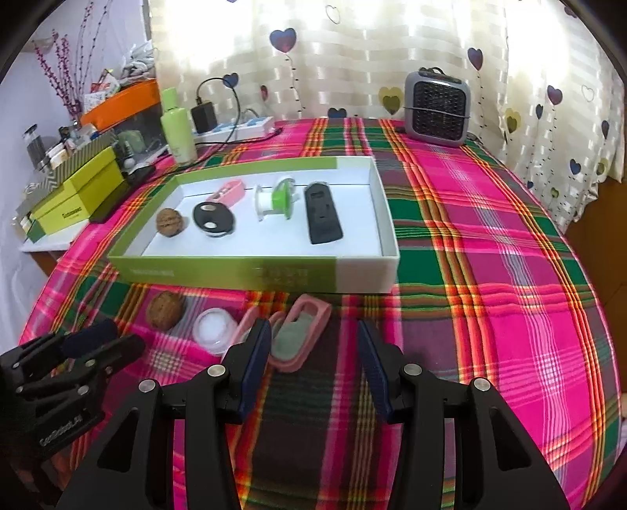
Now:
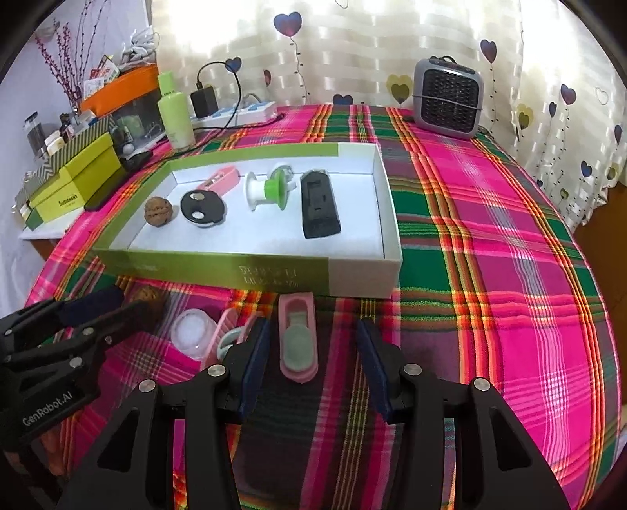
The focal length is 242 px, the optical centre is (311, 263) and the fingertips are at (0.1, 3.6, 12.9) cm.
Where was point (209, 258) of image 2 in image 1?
[227, 261]
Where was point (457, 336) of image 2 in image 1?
[452, 323]
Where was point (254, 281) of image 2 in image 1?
[269, 282]
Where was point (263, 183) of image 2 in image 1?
[270, 195]
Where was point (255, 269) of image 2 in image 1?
[269, 271]
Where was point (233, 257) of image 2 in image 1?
[251, 260]
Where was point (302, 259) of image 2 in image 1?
[312, 261]
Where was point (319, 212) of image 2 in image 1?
[324, 220]
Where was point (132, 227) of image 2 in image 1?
[144, 237]
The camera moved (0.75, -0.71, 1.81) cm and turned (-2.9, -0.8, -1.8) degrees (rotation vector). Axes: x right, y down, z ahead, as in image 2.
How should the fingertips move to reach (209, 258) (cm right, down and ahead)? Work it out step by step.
Same point in image 1: (227, 261)
Lens distortion: too large to triangulate
Estimated depth ≈ 12.8 cm
Right of the camera ≈ -5.8 cm
Down from the camera ≈ -0.3 cm
From the fingertips = (right, down, depth) − fingertips = (-5.8, -0.3, 12.8) − (0.1, 3.6, 12.9) = (-5.9, -3.9, -0.1) cm
Would the fingertips close on that exact spot? no
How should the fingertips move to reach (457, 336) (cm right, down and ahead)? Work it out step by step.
Same point in image 1: (452, 323)
Lens distortion: large, but it mostly cancels out here
Without the rotation = (452, 323) rotated by (2.9, 0.8, 1.8) degrees = (453, 315)
Parallax in y = 315 − 336 = -21 px
Pixels from centre = 315 − 263 = 52 px
Depth = (focal length × move down − pixels from centre × move ahead) / parallax = (242 × (-0.71) − 52 × 1.81) / (-21) = (-171.82 − 94.12) / (-21) = -265.94 / (-21) = 12.7 cm
Right of the camera ≈ 9.2 cm
Down from the camera ≈ 4.6 cm
From the fingertips = (right, down, depth) − fingertips = (9.2, 4.6, 12.7) − (0.1, 3.6, 12.9) = (9.1, 1.0, -0.2) cm
Would the fingertips close on that exact spot? no
